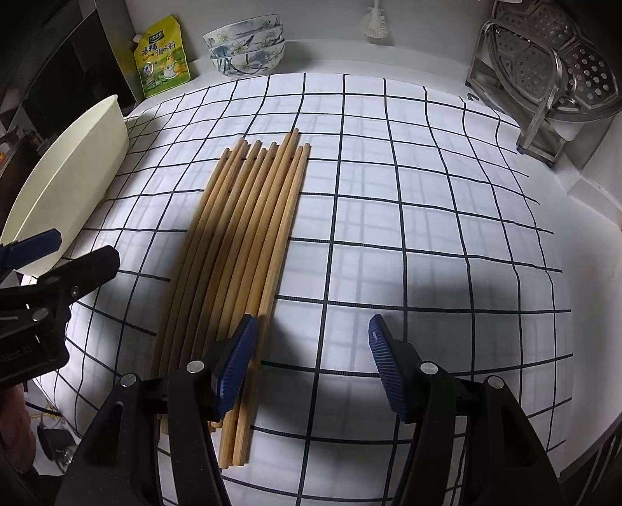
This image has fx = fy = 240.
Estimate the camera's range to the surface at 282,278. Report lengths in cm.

14.1 centimeters

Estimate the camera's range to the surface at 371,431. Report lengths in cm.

10.2 centimeters

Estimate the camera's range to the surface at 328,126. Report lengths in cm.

20.3 centimeters

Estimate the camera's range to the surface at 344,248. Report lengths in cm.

14.8 centimeters

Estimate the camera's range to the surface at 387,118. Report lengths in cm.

20.8 centimeters

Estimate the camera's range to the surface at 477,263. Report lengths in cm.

13.7 centimeters

